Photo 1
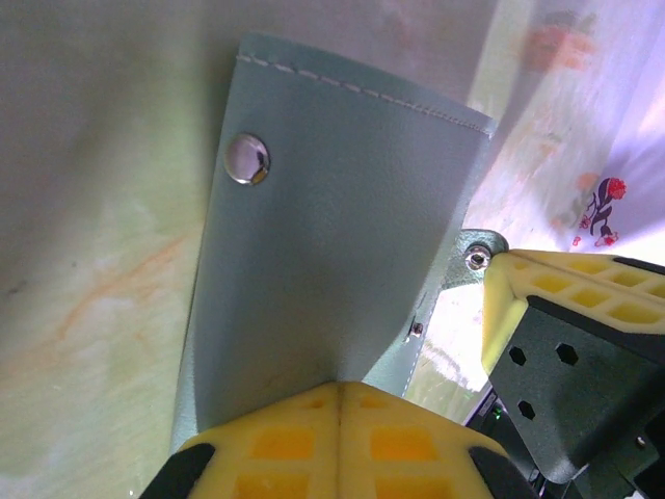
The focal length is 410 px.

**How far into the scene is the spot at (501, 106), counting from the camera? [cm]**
15.2 cm

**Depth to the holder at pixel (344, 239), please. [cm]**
7.1 cm

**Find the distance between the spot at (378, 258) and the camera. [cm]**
7.9 cm

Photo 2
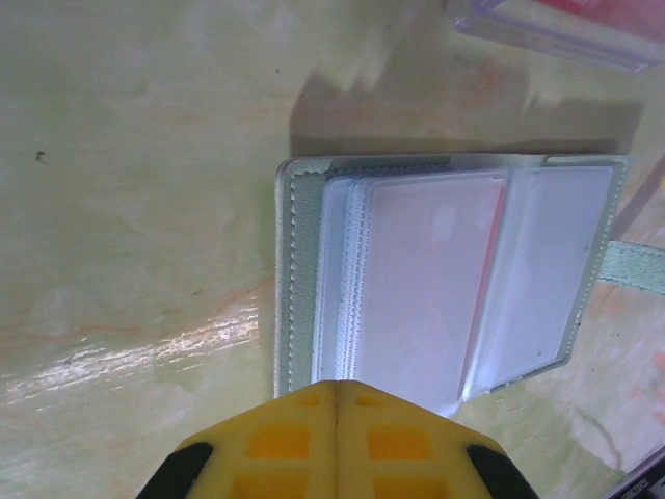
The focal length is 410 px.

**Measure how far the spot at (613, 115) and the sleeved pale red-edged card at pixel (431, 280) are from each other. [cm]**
11.5 cm

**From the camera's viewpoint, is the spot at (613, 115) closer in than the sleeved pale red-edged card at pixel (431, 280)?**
No

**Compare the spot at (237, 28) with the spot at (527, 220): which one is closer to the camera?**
The spot at (237, 28)

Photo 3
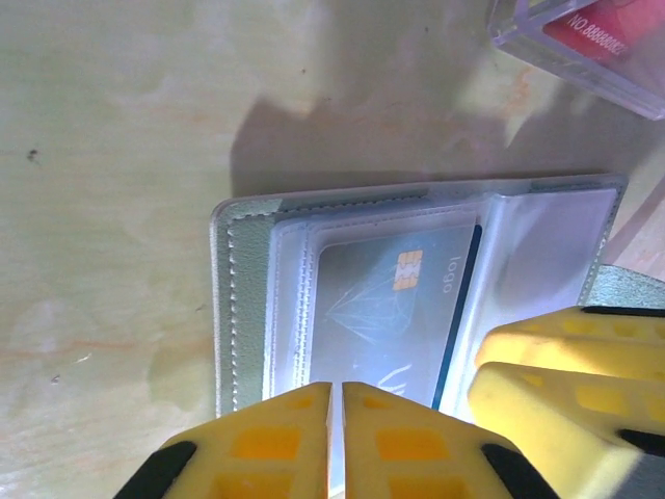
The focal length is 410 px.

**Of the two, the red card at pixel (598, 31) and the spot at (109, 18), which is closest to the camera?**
The spot at (109, 18)

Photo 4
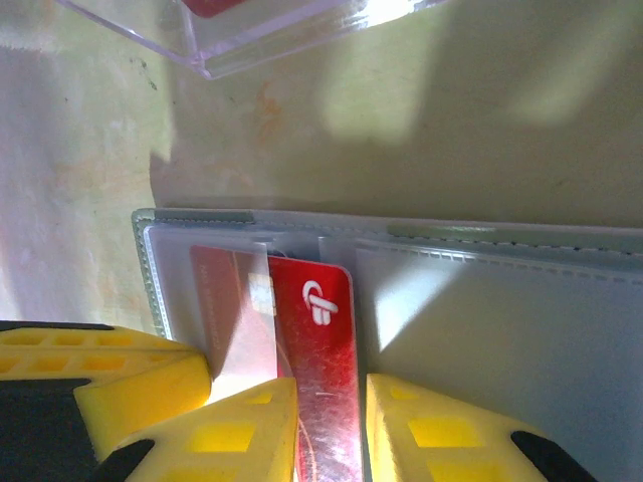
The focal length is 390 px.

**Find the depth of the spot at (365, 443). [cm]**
9.4 cm

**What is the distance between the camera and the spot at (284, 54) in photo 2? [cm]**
9.3 cm

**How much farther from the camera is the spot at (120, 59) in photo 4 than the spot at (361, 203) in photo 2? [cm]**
2.6 cm

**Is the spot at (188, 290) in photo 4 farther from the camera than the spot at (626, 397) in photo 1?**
Yes

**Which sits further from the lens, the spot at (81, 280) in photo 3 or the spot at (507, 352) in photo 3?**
The spot at (507, 352) in photo 3

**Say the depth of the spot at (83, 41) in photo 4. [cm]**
13.9 cm

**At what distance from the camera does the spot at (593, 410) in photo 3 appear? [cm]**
8.8 cm

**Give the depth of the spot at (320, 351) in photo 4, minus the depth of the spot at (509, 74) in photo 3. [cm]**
-2.1 cm

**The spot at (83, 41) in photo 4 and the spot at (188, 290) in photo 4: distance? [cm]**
9.9 cm

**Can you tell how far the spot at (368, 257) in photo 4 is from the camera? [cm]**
8.3 cm

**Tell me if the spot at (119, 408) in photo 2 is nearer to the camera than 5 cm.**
No

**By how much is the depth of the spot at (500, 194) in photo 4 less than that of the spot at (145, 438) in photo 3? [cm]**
3.1 cm

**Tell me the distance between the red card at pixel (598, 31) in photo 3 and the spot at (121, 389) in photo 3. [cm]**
14.5 cm

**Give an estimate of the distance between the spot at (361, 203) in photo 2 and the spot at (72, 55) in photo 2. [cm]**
6.7 cm

